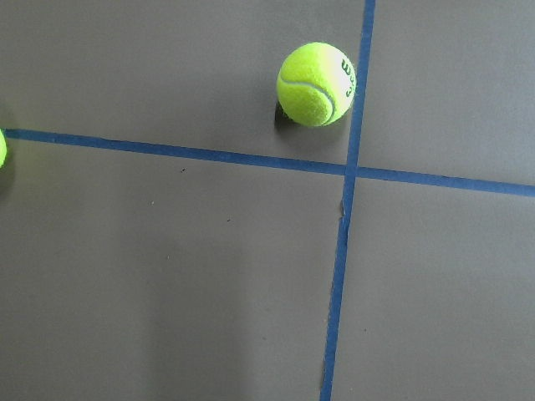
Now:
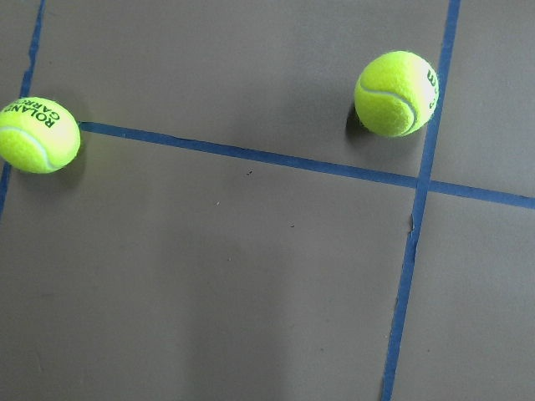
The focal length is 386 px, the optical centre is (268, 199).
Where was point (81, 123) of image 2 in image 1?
[6, 130]
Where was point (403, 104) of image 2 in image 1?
[320, 94]
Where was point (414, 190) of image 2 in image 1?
[343, 177]
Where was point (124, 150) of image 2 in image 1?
[54, 156]
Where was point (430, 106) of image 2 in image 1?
[348, 94]
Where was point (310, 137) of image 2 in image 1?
[240, 131]
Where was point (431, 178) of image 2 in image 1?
[358, 164]
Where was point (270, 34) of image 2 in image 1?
[194, 31]
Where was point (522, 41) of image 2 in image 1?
[435, 28]
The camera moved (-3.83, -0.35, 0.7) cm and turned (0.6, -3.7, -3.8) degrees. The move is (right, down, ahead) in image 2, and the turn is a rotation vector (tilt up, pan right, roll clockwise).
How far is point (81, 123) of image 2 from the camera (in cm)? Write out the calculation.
In image 1: (6, 130)
Lens distortion: small
Corrected for the turn = (6, 130) rotated by (-0.6, 3.7, 3.8) degrees = (46, 121)
Shift in x = 46 − 81 = -35 px
Pixels from centre = 46 − 268 = -222 px
Depth = (focal length × move right − pixels from centre × move ahead) / shift = (386 × (-3.83) − (-222) × 0.7) / (-35) = (-1478.38 − (-155.4)) / (-35) = -1322.98 / (-35) = 37.8 cm
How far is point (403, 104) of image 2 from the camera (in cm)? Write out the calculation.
In image 1: (320, 94)
Lens distortion: small
Corrected for the turn = (320, 94) rotated by (-0.6, 3.7, 3.8) degrees = (352, 102)
Shift in x = 352 − 403 = -51 px
Pixels from centre = 352 − 268 = 84 px
Depth = (focal length × move right − pixels from centre × move ahead) / shift = (386 × (-3.83) − 84 × 0.7) / (-51) = (-1478.38 − 58.8) / (-51) = -1537.18 / (-51) = 30.1 cm
